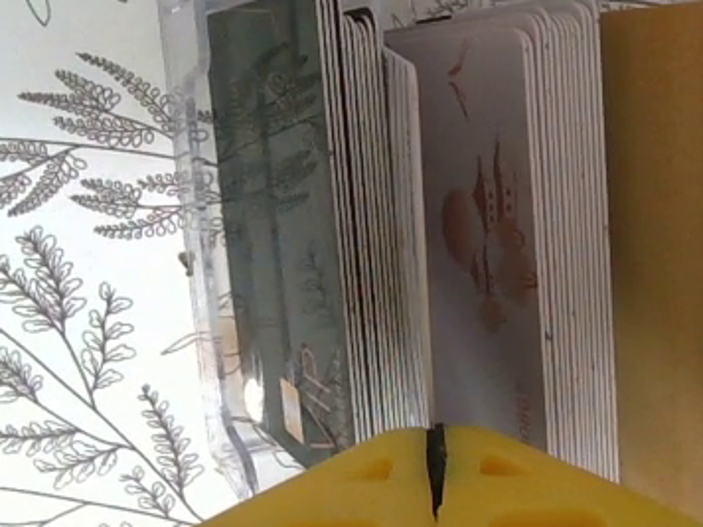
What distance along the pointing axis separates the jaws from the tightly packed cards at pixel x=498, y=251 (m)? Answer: 0.022 meters
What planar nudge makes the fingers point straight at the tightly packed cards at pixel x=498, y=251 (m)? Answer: right by 0.009 meters / up by 0.017 meters
